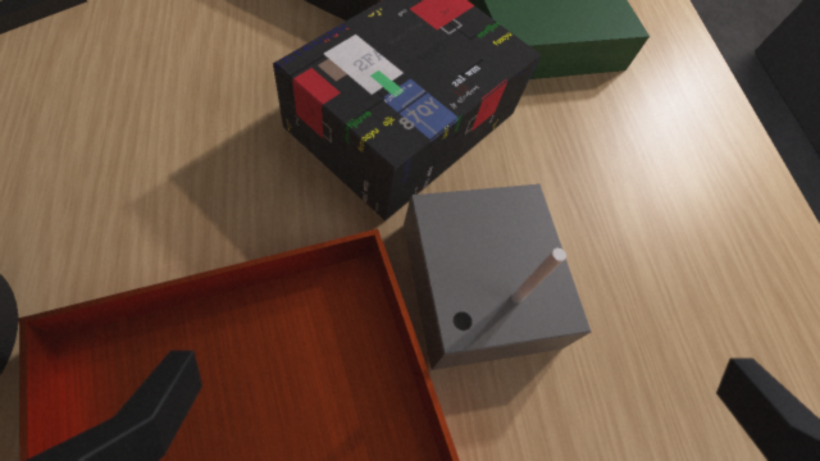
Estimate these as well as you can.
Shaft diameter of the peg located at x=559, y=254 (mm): 4mm
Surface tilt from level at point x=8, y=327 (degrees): 87°
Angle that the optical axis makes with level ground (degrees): 62°
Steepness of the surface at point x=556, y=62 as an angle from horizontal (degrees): 90°
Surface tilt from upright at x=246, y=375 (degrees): 90°
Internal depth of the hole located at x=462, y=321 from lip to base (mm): 6mm
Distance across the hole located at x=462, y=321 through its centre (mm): 7mm
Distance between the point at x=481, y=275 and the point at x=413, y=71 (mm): 94mm
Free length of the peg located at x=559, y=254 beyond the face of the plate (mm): 41mm
